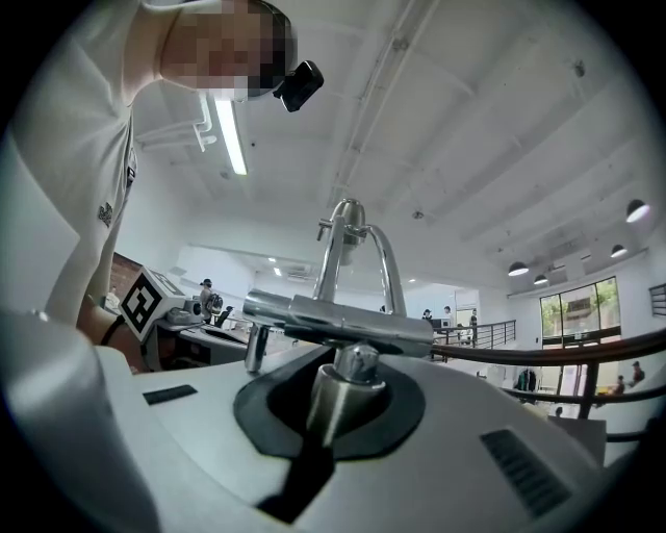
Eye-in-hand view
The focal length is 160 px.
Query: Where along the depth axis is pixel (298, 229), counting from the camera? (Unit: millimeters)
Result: approximately 3176 mm
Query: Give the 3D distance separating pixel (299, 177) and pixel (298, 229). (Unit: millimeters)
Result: approximately 1032 mm
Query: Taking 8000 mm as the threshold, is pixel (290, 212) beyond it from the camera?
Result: no
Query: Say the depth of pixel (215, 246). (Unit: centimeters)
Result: approximately 269.4 cm
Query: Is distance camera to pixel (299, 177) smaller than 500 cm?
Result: yes
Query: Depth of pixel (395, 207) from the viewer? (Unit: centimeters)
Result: approximately 324.2 cm
